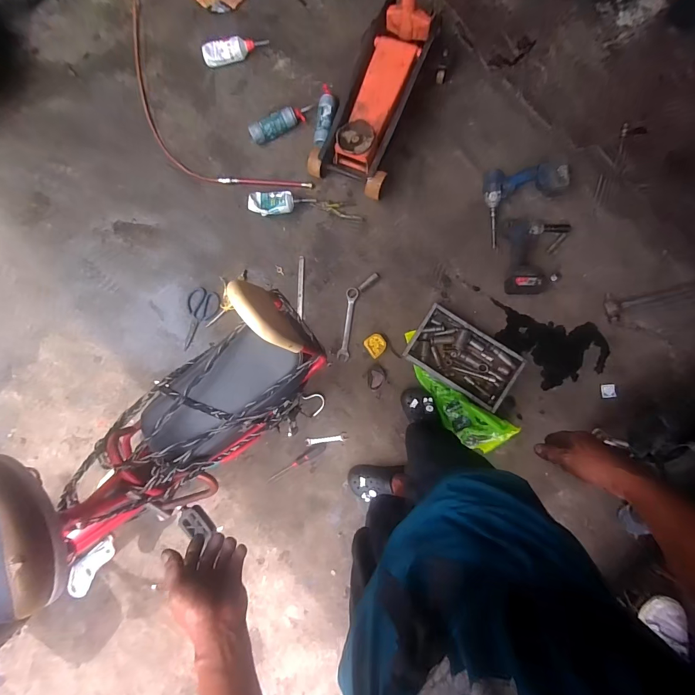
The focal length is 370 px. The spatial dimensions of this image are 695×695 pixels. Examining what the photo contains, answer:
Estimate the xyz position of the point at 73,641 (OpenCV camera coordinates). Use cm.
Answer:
(-97.5, 104.6, 131.8)

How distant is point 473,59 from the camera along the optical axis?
1.23 m

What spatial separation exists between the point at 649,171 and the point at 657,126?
15.1 centimetres

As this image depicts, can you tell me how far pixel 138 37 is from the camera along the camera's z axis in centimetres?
136.7

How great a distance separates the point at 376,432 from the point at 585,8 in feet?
5.24

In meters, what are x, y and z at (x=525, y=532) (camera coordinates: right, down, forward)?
(0.203, 0.210, 0.422)

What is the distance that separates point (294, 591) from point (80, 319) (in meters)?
1.24

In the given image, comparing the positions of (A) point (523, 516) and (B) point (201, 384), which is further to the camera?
(B) point (201, 384)

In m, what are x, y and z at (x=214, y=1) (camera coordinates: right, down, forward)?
(-0.479, -1.246, 1.333)

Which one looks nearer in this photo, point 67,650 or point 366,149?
point 366,149

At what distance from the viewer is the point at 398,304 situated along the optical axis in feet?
4.18

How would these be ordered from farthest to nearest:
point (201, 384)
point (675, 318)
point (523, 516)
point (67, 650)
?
point (67, 650) > point (675, 318) > point (201, 384) > point (523, 516)

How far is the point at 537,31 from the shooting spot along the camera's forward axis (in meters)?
1.24

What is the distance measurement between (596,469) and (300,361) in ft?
1.47

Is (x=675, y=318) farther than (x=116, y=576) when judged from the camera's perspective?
No

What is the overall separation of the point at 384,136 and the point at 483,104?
37.2 cm

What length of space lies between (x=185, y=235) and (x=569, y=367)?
140.0 centimetres

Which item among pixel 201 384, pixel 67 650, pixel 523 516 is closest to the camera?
pixel 523 516

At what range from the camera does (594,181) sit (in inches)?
45.73

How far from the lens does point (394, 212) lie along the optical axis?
125.2 centimetres

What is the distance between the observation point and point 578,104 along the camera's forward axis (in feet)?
3.89

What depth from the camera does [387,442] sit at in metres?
1.24

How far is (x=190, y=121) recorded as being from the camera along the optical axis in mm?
1363
